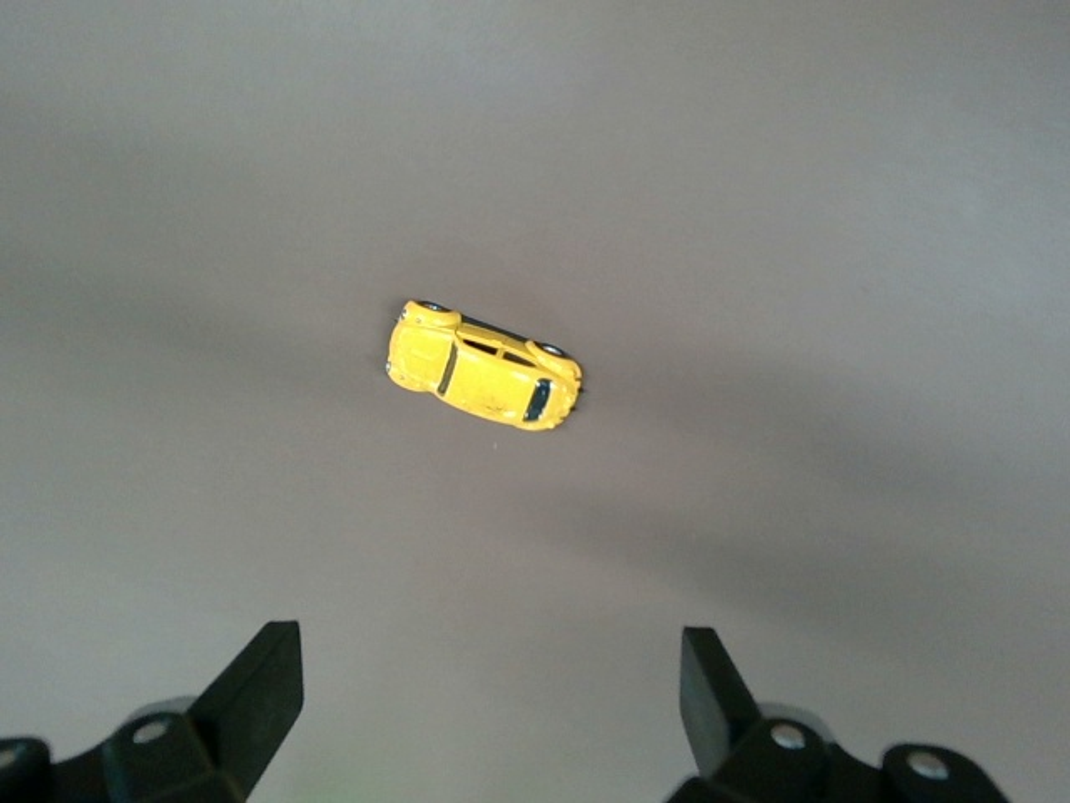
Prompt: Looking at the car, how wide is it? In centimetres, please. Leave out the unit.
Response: 4.8

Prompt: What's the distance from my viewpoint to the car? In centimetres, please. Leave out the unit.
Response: 34.0

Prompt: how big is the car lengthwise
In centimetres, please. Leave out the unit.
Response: 10.7

